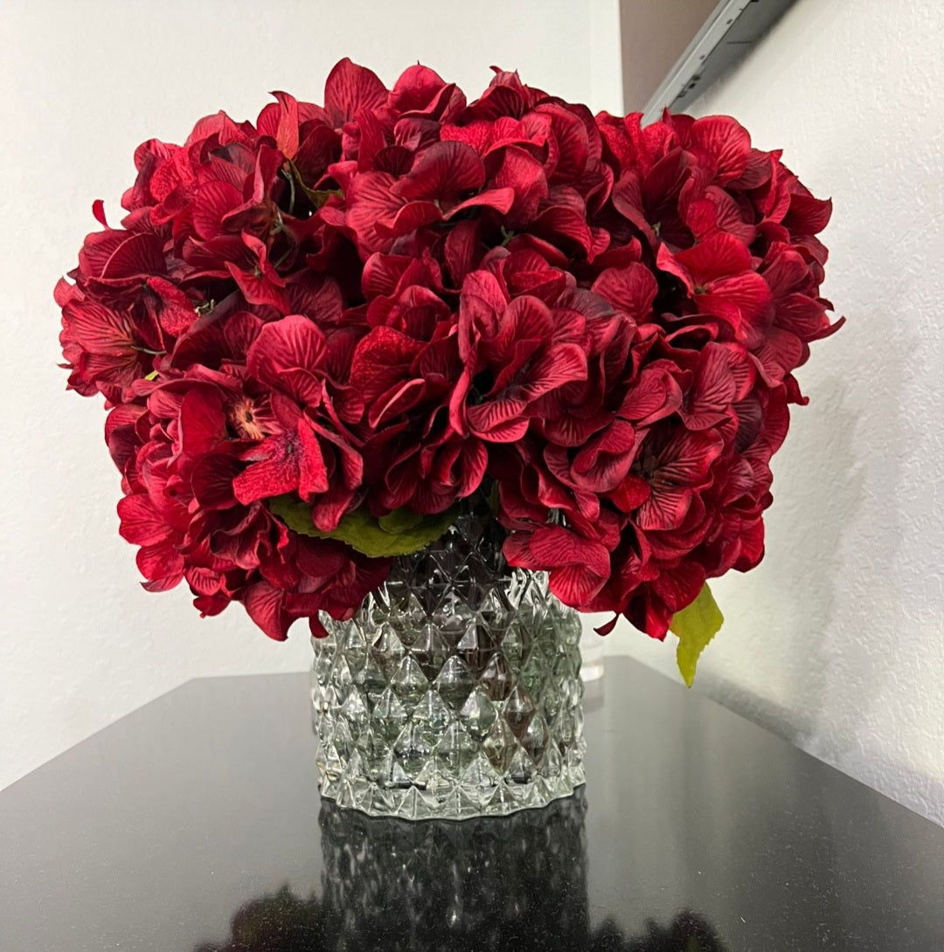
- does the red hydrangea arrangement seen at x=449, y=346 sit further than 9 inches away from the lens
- Yes
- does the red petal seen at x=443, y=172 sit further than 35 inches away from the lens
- No
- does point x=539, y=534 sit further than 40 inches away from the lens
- No
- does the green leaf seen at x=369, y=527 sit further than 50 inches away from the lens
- No
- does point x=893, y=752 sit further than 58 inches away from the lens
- No
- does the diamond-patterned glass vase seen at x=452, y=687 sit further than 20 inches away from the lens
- Yes
